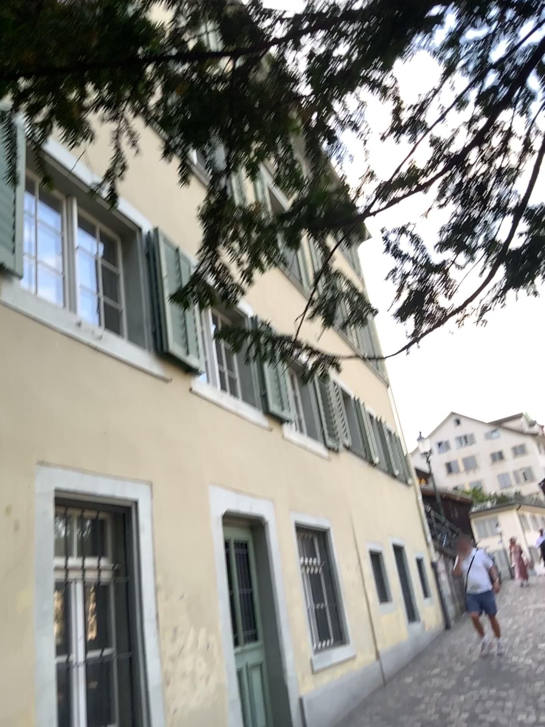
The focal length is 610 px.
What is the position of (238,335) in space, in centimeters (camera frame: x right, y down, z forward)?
(-10, -7, 172)

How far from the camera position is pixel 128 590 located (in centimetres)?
406

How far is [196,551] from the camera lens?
4.77m

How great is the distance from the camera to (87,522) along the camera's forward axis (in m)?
3.93

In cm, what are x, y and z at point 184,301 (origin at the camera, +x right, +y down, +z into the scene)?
(-18, -12, 125)

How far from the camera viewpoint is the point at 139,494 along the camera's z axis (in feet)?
13.9

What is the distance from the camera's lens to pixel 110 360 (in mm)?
4406

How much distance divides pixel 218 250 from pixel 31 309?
2.90 meters

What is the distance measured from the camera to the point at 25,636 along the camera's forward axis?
305 centimetres

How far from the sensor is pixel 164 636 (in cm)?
416

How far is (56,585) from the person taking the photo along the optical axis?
11.9 feet

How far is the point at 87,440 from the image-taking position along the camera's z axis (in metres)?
3.95

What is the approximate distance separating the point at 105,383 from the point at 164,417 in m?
0.79

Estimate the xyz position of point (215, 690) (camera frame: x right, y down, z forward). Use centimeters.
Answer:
(-43, 244, 452)
